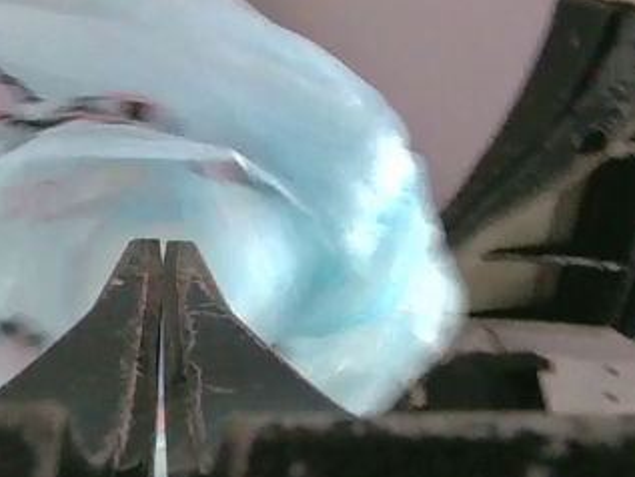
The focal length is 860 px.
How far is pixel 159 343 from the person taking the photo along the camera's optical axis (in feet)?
0.34

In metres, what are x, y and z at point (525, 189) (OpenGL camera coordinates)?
(0.062, 0.016, -0.277)

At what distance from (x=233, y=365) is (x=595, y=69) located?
8.85 inches

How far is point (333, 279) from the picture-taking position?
0.21 m

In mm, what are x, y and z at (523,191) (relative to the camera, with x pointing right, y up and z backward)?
(61, 15, -276)

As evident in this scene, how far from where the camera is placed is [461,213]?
0.28 metres

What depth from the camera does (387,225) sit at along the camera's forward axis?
219 mm

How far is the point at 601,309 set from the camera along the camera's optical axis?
11.59 inches

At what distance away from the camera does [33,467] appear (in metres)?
0.04

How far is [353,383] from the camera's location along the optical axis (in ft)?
0.70

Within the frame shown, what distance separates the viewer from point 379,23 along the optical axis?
0.84m

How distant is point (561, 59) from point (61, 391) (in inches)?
9.57

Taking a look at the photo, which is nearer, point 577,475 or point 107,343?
point 577,475

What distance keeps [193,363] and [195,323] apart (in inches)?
0.47

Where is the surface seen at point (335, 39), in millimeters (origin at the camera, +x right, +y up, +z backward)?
(16, 200, -866)

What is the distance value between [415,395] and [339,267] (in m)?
0.39

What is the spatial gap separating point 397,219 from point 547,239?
84 millimetres

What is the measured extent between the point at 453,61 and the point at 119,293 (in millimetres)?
754

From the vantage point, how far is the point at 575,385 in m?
0.56
